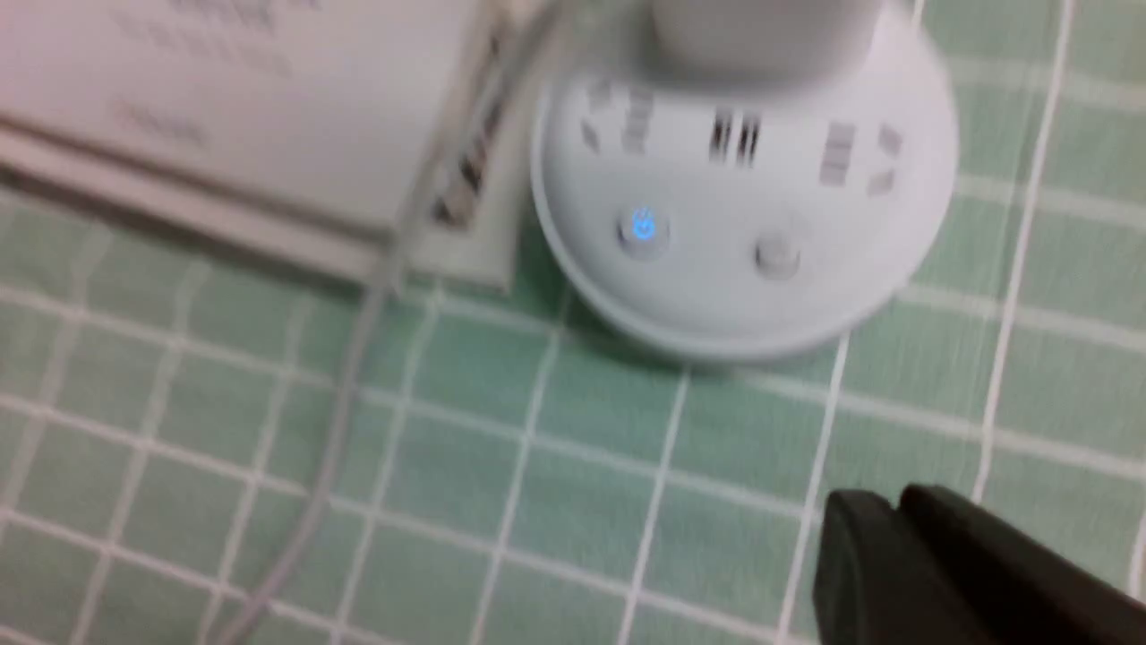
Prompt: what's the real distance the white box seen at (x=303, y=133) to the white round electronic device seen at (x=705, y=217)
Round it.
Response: 14 cm

